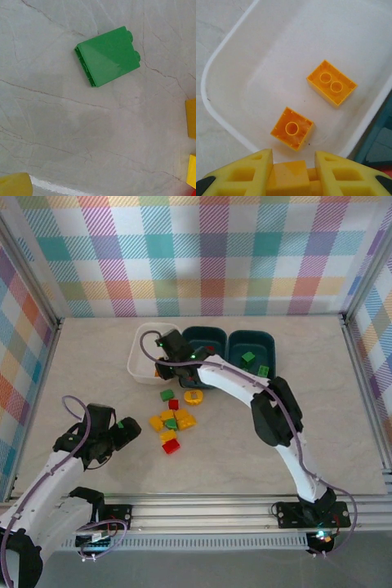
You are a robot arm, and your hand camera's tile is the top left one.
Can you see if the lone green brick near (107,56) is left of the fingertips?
Yes.
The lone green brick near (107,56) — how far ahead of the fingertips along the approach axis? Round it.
Estimated 0.06 m.
